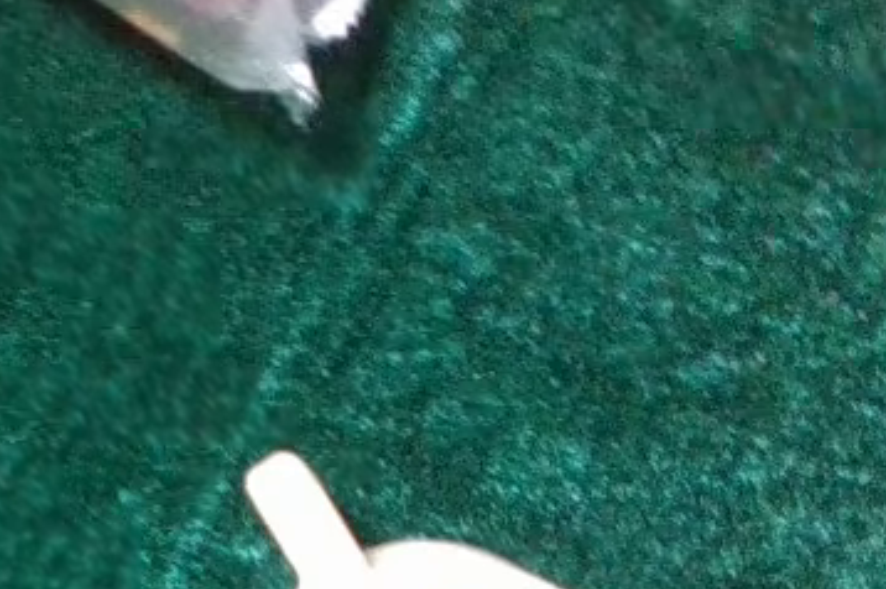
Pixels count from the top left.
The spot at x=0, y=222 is 0.000 metres above the work surface.
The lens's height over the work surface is 0.237 metres.
